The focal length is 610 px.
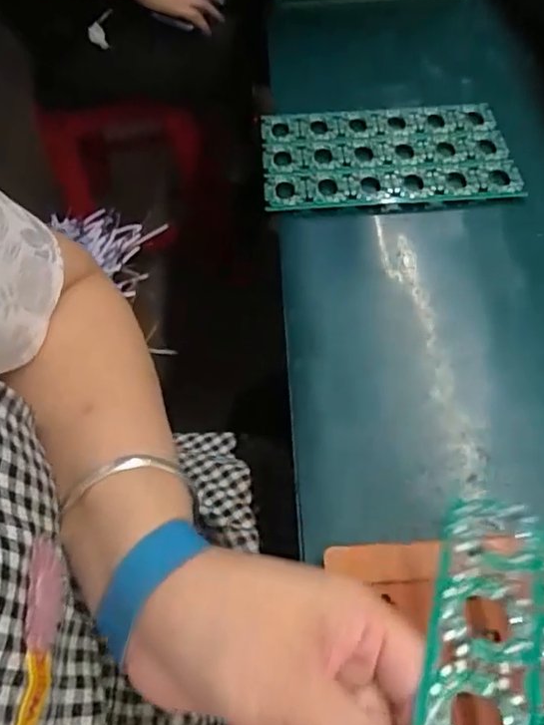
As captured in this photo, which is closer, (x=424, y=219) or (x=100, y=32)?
(x=424, y=219)

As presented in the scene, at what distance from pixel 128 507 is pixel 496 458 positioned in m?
0.210

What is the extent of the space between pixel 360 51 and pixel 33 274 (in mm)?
540

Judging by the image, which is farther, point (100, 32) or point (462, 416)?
point (100, 32)

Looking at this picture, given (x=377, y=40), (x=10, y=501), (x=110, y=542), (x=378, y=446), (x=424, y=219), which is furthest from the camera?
(x=377, y=40)

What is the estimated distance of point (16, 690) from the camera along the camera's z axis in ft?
0.732

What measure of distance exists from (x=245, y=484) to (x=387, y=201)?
24.2 centimetres

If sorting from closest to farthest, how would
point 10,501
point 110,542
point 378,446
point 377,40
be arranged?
1. point 10,501
2. point 110,542
3. point 378,446
4. point 377,40

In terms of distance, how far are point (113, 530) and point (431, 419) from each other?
199 millimetres

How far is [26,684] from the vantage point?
0.746ft

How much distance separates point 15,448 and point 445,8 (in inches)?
26.75

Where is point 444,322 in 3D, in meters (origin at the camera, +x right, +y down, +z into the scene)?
(0.115, -0.029, 0.407)

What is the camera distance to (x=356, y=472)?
0.355 m

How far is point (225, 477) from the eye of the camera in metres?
0.459

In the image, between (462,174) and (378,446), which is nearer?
(378,446)

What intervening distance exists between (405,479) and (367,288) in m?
0.137

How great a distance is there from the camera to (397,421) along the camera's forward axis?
1.234 feet

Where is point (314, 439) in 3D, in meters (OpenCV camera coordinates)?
(0.025, 0.043, 0.368)

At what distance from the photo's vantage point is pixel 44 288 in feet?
1.042

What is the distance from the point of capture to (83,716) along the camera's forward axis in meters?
0.277

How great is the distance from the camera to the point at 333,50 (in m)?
0.686

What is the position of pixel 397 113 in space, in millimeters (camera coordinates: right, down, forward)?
(113, -227, 527)

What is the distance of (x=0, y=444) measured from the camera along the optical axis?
0.782ft
